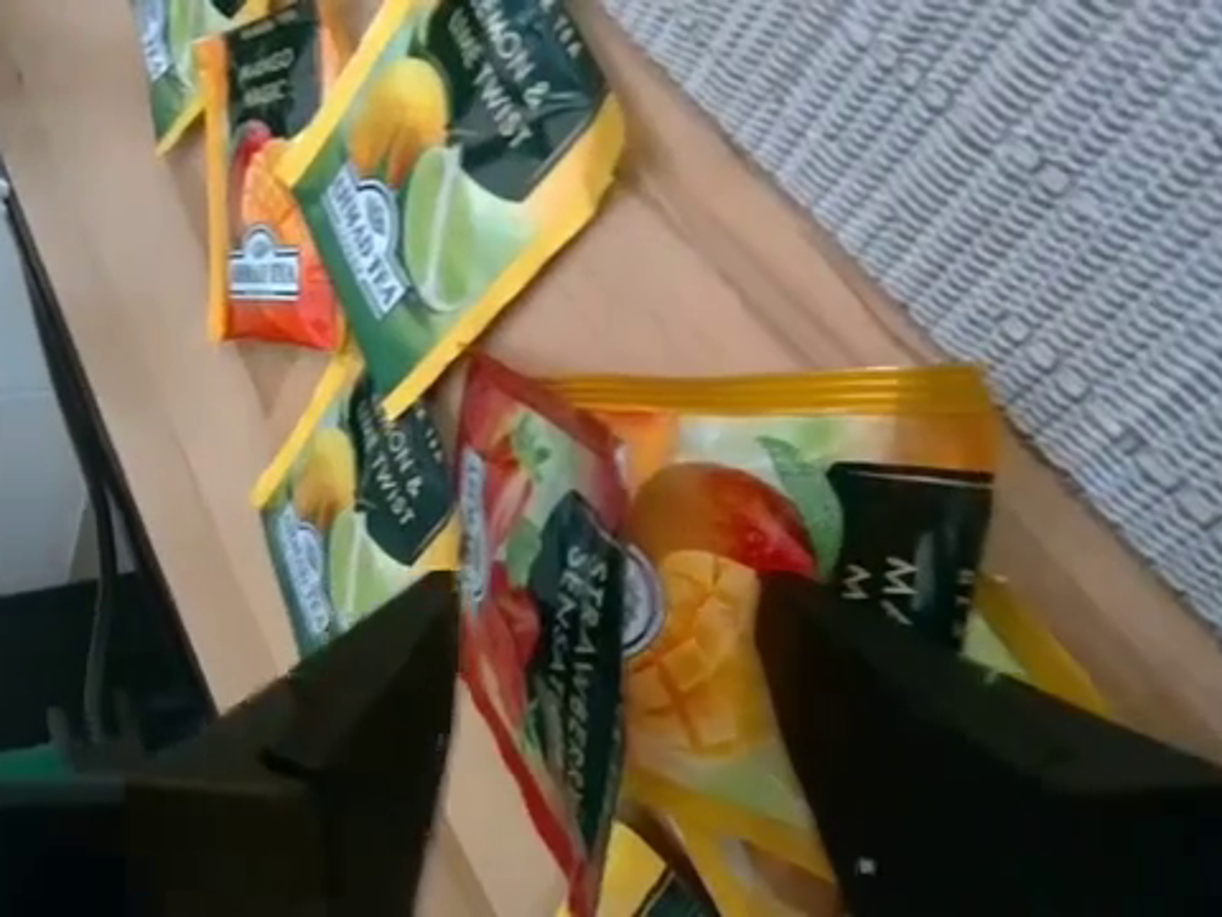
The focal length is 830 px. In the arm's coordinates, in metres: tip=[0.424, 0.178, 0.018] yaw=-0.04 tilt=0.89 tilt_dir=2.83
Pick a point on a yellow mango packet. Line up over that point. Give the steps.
Yellow mango packet: pixel (813, 510)
Going straight down, the gripper lands at: (627, 602)
Offset right in the image ≈ 0.016 m
Offset up in the image ≈ 0.013 m
Image right, in the arm's axes = (cos(yaw), sin(yaw)) = (cos(-0.04), sin(-0.04)) = (0.999, -0.040)
Image up, in the arm's axes = (-sin(yaw), cos(yaw)) = (0.040, 0.999)
Move = offset right * image right + offset up * image up = 0.016 * (0.999, -0.040) + 0.013 * (0.040, 0.999) = (0.017, 0.012) m
New position = tip + move = (0.424, 0.178) + (0.017, 0.012) = (0.441, 0.190) m
Length of the move = sqrt(0.017^2 + 0.012^2) = 0.021 m
Already lined up (within 0.02 m)? 0.021 >= 0.02, so no
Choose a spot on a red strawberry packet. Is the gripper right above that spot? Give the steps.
Red strawberry packet: pixel (546, 635)
Going straight down, the gripper lands at: (627, 602)
Offset right in the image ≈ -0.014 m
Offset up in the image ≈ -0.008 m
Image right, in the arm's axes = (cos(yaw), sin(yaw)) = (cos(-0.04), sin(-0.04)) = (0.999, -0.040)
Image up, in the arm's axes = (-sin(yaw), cos(yaw)) = (0.040, 0.999)
Move = offset right * image right + offset up * image up = -0.014 * (0.999, -0.040) + (-0.008) * (0.040, 0.999) = (-0.014, -0.007) m
New position = tip + move = (0.424, 0.178) + (-0.014, -0.007) = (0.410, 0.171) m
Length of the move = sqrt((-0.014)^2 + (-0.007)^2) = 0.016 m
Lined up (within 0.02 m)? 0.016 < 0.02, so yes
